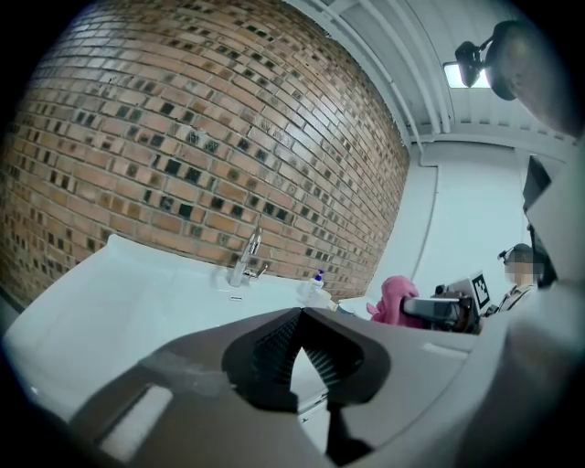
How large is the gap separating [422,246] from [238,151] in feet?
5.189

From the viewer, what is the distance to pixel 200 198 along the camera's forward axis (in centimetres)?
42.6

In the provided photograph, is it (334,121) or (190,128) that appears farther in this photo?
(334,121)

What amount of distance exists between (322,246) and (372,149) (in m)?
0.811

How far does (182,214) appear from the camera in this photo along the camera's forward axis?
404 mm

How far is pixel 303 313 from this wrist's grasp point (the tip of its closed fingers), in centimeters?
1.4

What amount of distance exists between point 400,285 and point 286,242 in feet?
1.739

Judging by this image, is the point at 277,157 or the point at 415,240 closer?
the point at 277,157

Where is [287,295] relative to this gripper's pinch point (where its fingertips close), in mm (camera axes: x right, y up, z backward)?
(-47, -226, -513)

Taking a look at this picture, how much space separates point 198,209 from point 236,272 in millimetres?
271

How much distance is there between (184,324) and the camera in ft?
0.863

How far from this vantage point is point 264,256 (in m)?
0.618

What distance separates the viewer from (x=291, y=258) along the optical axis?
27.52 inches

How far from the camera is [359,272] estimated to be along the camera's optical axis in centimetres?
111.8

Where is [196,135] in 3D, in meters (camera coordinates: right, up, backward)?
(-0.346, 0.352, -0.353)

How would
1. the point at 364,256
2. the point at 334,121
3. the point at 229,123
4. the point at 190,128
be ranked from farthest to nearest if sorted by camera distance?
the point at 364,256 → the point at 334,121 → the point at 229,123 → the point at 190,128

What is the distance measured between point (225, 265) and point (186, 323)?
0.282 m

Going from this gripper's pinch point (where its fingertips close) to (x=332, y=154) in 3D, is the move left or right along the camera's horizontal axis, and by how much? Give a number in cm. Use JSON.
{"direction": "right", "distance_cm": 18.9}

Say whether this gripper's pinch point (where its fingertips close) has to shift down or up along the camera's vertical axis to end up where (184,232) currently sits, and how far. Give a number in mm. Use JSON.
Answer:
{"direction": "up", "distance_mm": 68}

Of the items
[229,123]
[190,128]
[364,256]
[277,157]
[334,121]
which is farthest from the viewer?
[364,256]

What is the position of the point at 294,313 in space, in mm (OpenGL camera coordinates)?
(-1, -57, -96)

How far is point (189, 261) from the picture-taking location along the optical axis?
44.3cm

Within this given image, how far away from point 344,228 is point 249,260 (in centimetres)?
60.2

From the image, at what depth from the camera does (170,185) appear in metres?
0.358

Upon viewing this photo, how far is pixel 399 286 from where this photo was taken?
173 millimetres

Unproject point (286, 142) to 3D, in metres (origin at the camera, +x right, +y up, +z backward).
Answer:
(-0.040, 0.412, -0.530)

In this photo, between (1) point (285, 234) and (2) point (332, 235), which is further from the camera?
(2) point (332, 235)
